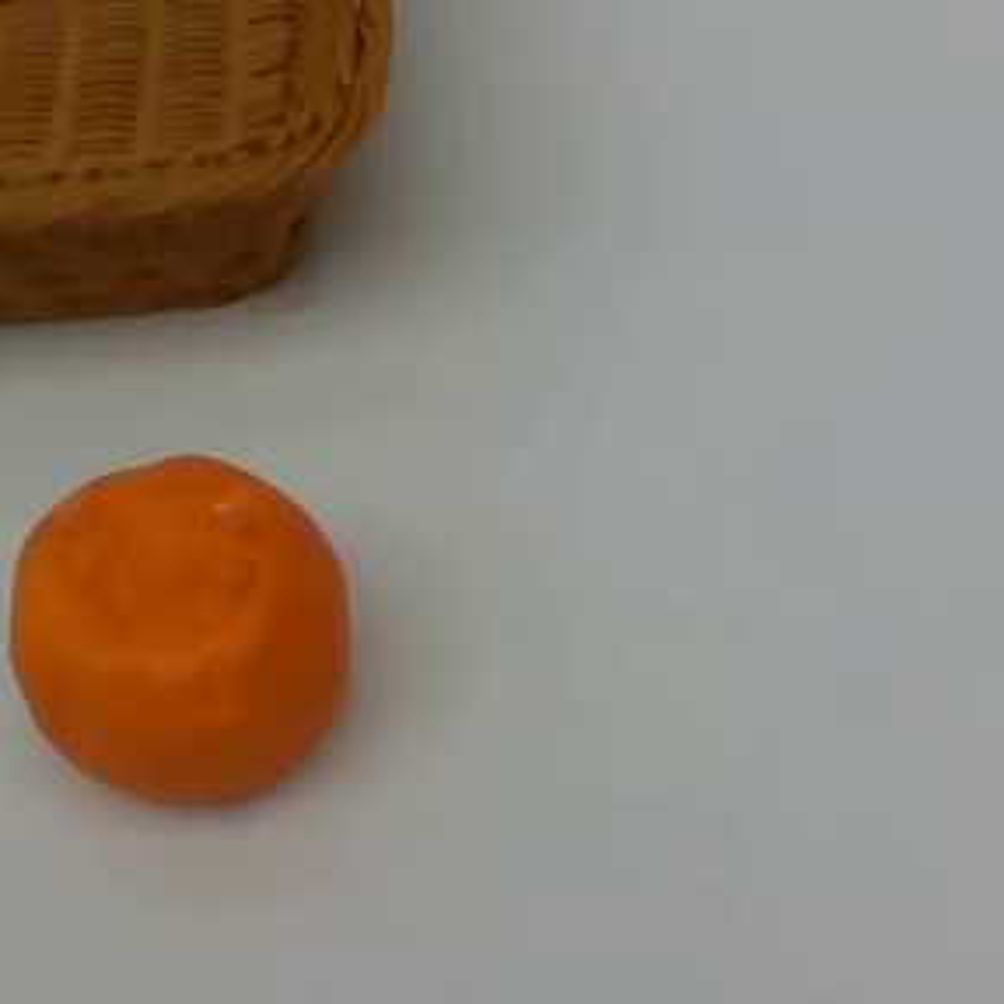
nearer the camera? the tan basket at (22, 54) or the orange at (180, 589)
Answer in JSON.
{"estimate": "orange"}
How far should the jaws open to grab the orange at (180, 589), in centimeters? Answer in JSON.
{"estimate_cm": 6.9}
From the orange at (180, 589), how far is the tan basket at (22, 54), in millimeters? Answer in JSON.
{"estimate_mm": 273}
